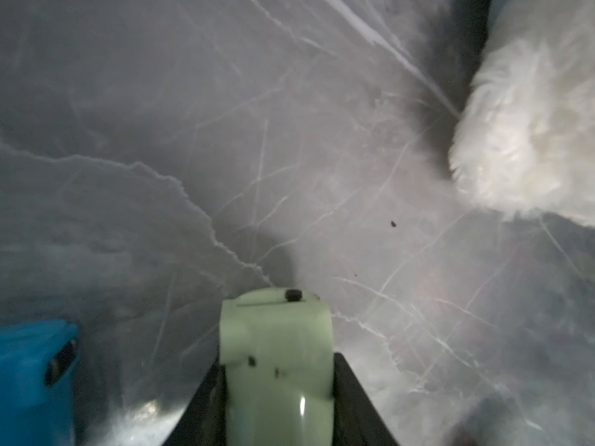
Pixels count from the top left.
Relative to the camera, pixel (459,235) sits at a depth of 0.14 m.
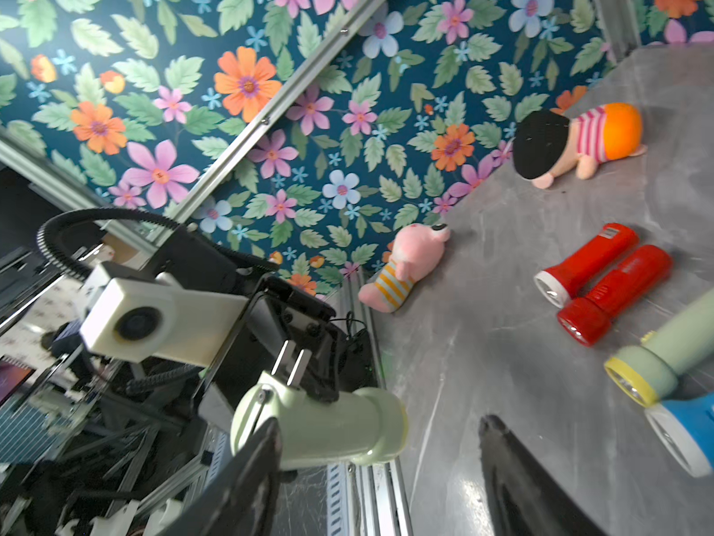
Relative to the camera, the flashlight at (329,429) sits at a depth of 0.16 m.
